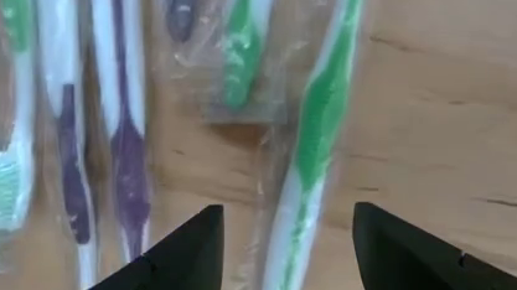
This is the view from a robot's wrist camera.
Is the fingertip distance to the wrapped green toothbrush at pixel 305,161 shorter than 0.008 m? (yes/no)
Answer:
No.
